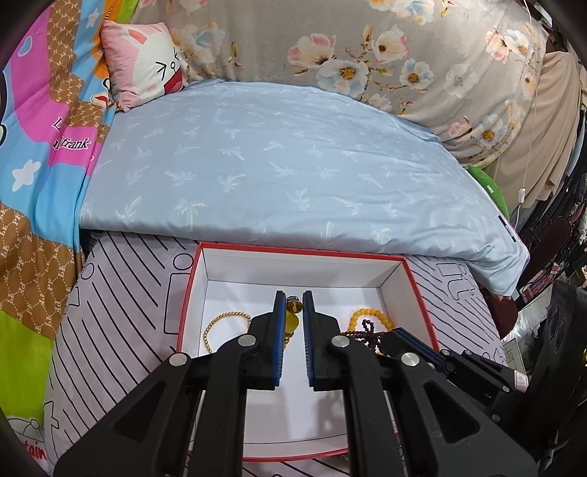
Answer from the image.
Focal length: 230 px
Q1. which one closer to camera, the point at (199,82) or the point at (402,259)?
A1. point at (402,259)

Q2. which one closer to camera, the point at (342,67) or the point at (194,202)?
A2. point at (194,202)

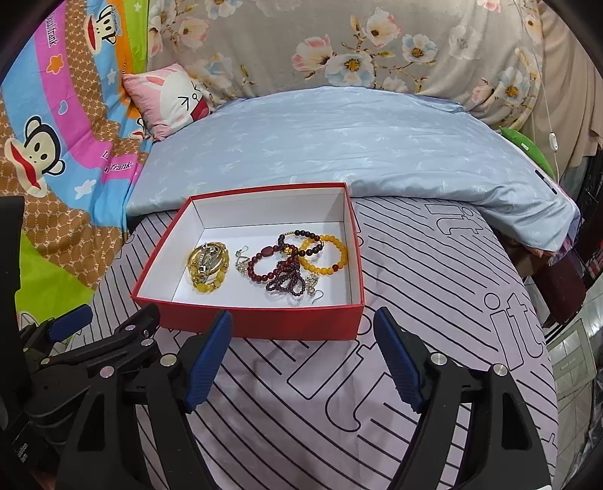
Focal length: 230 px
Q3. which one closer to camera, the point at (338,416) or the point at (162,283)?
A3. point at (338,416)

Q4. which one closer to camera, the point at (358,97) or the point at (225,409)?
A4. point at (225,409)

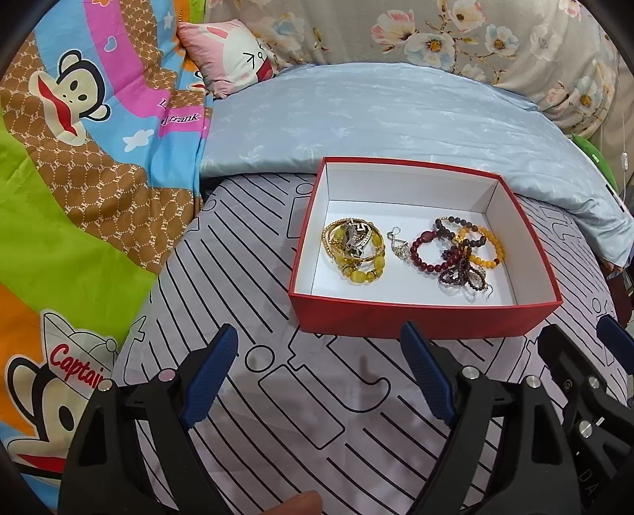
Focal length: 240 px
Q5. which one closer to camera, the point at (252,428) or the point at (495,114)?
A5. point at (252,428)

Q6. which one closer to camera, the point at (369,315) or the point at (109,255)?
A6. point at (369,315)

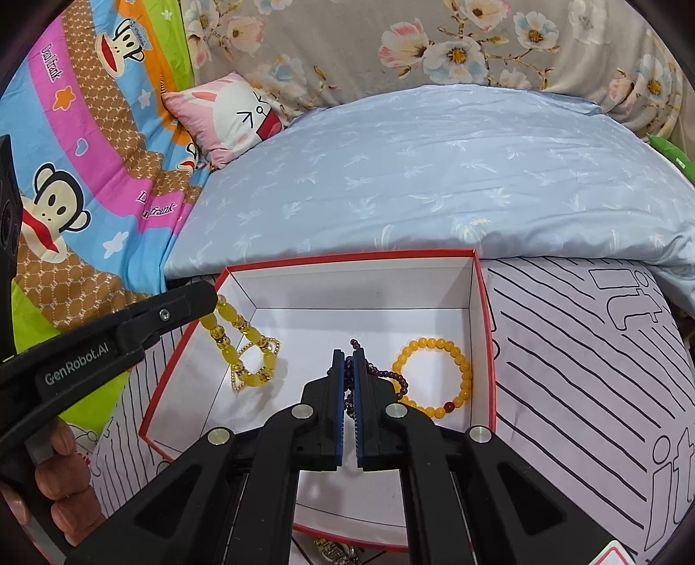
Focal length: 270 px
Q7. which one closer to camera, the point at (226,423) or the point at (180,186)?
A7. point at (226,423)

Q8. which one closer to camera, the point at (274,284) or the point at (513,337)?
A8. point at (513,337)

